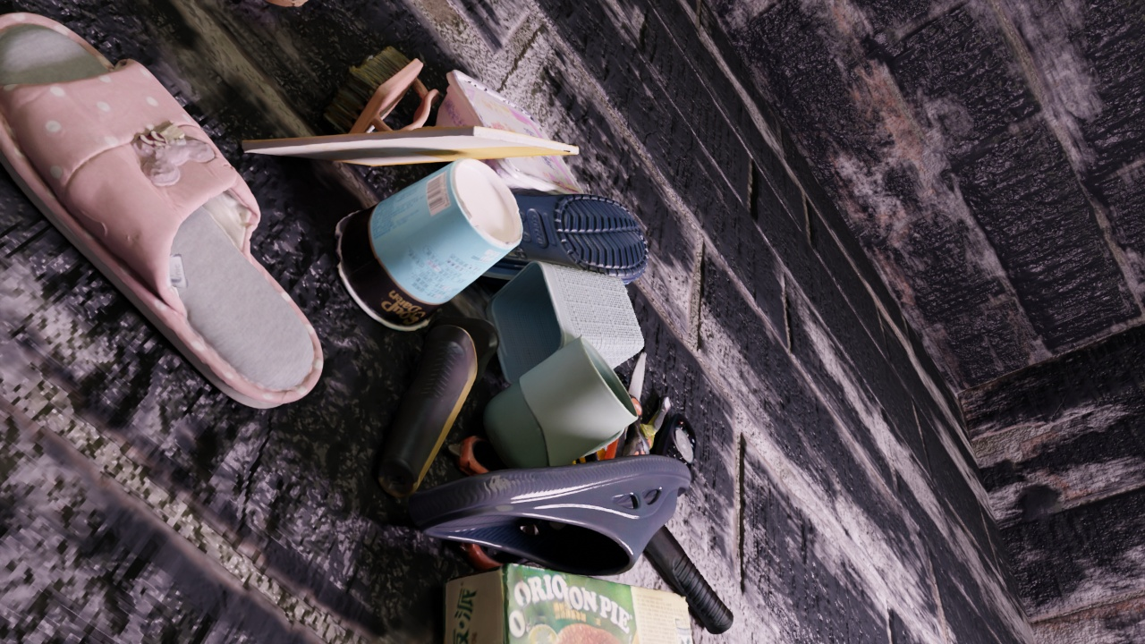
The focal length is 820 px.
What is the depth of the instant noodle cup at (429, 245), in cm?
64.7
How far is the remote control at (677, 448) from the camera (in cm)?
92.7
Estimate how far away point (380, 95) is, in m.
0.702
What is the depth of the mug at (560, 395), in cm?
68.4
